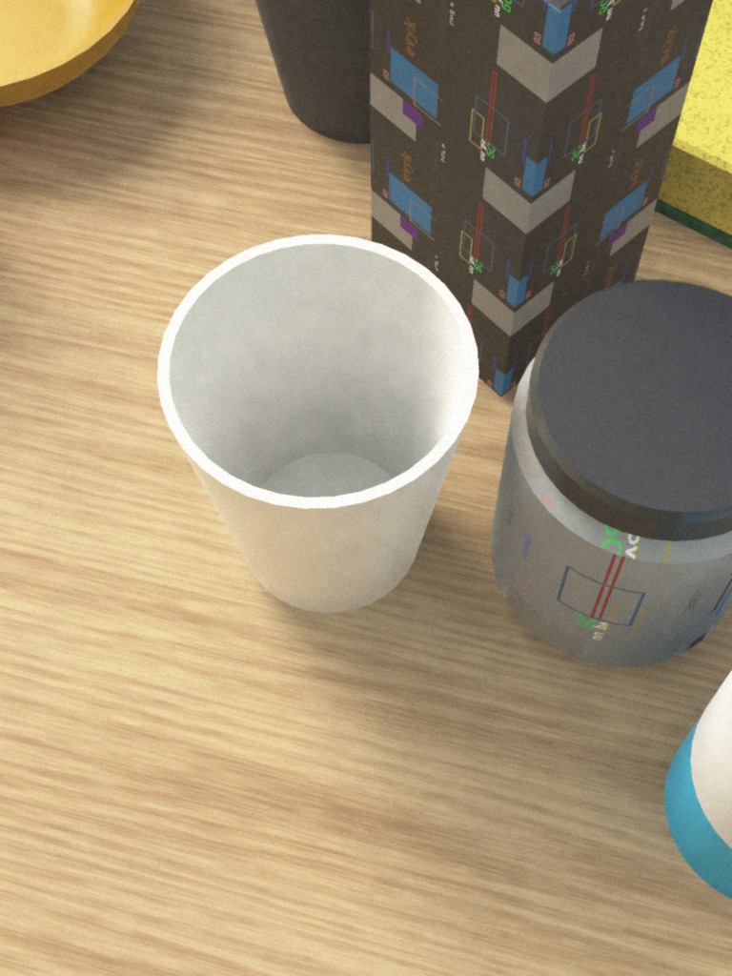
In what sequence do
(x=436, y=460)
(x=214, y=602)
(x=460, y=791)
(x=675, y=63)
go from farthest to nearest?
(x=214, y=602) → (x=460, y=791) → (x=675, y=63) → (x=436, y=460)

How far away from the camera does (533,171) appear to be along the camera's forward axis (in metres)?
0.37

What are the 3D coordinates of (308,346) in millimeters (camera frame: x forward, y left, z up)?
(420, 18, 43)

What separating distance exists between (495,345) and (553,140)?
3.99 inches

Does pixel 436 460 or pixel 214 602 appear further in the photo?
pixel 214 602

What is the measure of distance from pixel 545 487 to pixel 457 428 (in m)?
0.03

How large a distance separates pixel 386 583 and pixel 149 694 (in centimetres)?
8.2

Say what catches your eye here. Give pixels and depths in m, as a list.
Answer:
- cup [320,409]: 0.446 m

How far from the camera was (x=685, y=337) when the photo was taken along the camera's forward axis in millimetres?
365

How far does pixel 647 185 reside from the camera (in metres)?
0.44

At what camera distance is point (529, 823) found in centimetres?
41.3

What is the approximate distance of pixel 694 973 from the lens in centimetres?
39.3

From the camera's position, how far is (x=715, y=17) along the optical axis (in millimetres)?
507

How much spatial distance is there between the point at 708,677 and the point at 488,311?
136 millimetres

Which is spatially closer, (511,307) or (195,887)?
(195,887)

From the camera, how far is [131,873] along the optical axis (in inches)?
16.04

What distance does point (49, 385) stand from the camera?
48.4cm

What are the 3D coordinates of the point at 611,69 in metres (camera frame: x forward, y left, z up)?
(0.362, -0.064, 0.110)
